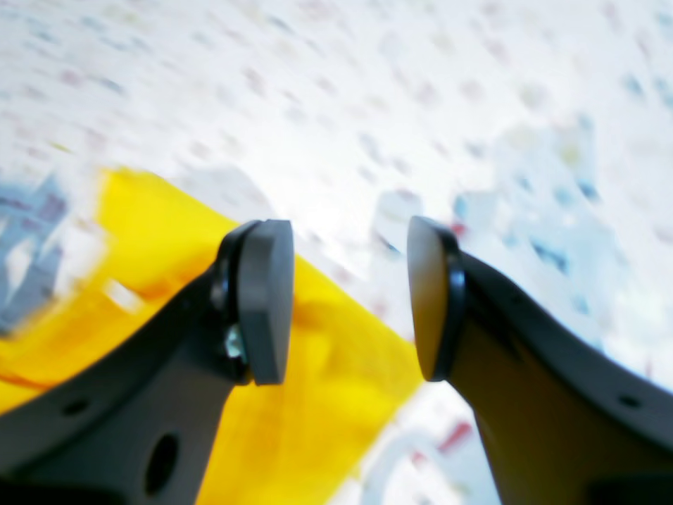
Query: Tell me which of the surface at x=60, y=459 and the surface at x=177, y=418 is more distant from the lens.
Result: the surface at x=177, y=418
Query: Not the pixel distance, the real one: how far is the surface at x=491, y=346 from the surface at x=465, y=356, in cm?
Result: roughly 1.2 cm
Query: Tell me how far into the scene the surface at x=262, y=320 sits, measured from the camera. Answer in cm.
Result: roughly 8.5 cm
Query: What's the 3D distance the surface at x=60, y=459 to the surface at x=177, y=418, in cm?
Result: roughly 2.5 cm
Query: What is the distance between the camera and the surface at x=491, y=346, in cm?
Result: roughly 7.5 cm
Query: How far away from the viewer does the surface at x=261, y=295 sit, in cm?
Result: roughly 8.4 cm
